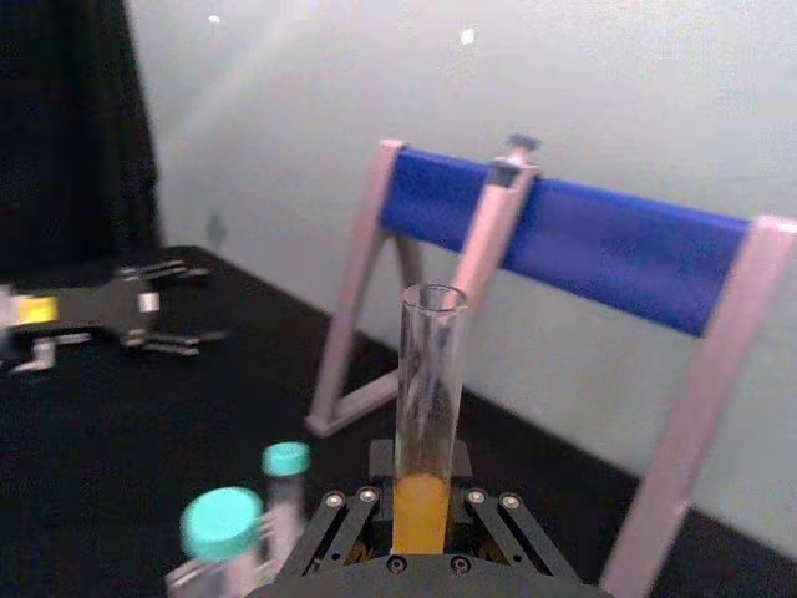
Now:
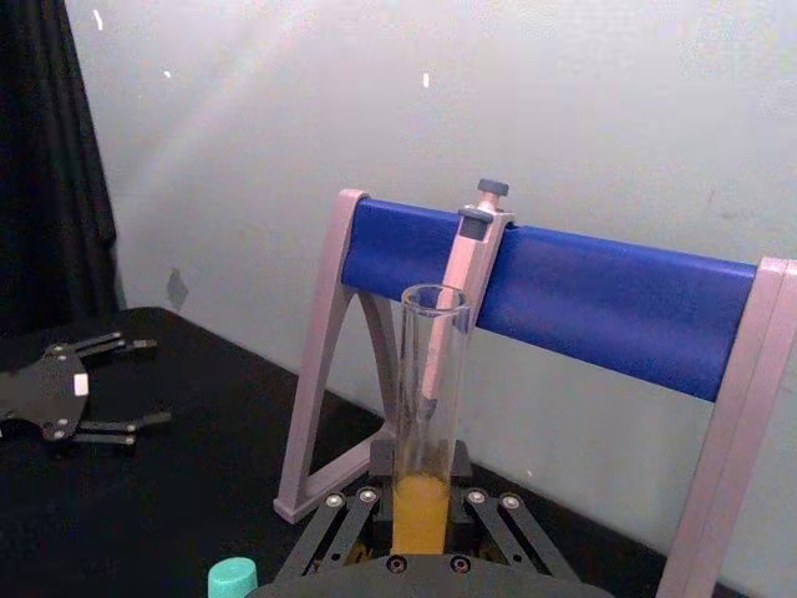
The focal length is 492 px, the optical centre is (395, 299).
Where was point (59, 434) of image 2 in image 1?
[132, 342]
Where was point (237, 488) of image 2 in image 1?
[277, 407]
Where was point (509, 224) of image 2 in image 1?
[536, 176]
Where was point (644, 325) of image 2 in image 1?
[648, 272]
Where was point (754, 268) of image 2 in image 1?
[748, 224]
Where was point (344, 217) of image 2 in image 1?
[383, 165]
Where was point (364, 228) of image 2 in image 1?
[401, 176]
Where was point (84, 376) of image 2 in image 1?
[154, 295]
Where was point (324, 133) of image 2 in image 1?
[365, 84]
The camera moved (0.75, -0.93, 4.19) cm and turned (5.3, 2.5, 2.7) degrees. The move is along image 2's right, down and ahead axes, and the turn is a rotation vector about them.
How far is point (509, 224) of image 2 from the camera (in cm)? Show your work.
Same point in image 1: (536, 176)
Lens distortion: small
Corrected for the turn = (536, 176) rotated by (-5.3, -2.5, -2.7) degrees = (506, 219)
Parallax in y = 219 - 224 = -5 px, too small to triangulate
Estimated depth ~ 30.7 cm
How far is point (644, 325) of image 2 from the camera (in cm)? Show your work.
Same point in image 1: (648, 272)
Lens distortion: small
Corrected for the turn = (648, 272) rotated by (-5.3, -2.5, -2.7) degrees = (621, 307)
Parallax in x = 621 - 644 = -23 px
Pixels from centre = 621 - 395 = 226 px
Depth = (focal length * move right - pixels from centre * move ahead) / parallax = (492 * 0.75 - 226 * 4.19) / (-23) = (369 - 946.94) / (-23) = -577.94 / (-23) = 25.1 cm
